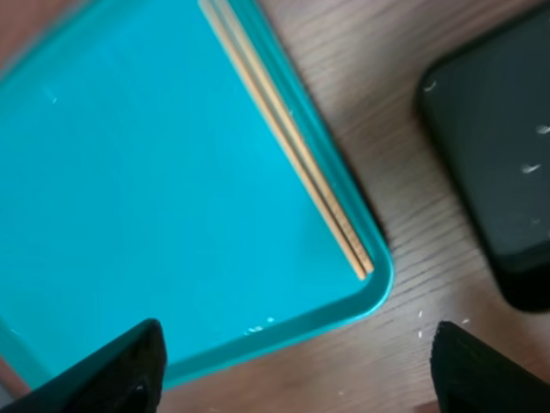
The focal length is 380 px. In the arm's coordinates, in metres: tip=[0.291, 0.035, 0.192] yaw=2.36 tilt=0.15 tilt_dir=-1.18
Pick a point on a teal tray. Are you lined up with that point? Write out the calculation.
Teal tray: at (122, 209)
Spot straight below the gripper: (334, 156)
Offset right in the image ≈ -0.183 m
Offset up in the image ≈ -0.059 m
Image right, in the arm's axes = (cos(yaw), sin(yaw)) = (cos(2.36), sin(2.36)) = (-0.710, 0.704)
Image up, in the arm's axes = (-sin(yaw), cos(yaw)) = (-0.704, -0.710)
Move = offset right × image right + offset up × image up = -0.183 × (-0.710, 0.704) + (-0.059) × (-0.704, -0.710) = (0.171, -0.087) m
Goal = tip + move = (0.291, 0.035) + (0.171, -0.087) = (0.462, -0.052) m
Distance to move = √(0.171² + (-0.087)²) = 0.192 m
Lined up (within 0.02 m)? 0.192 ≥ 0.02, so no
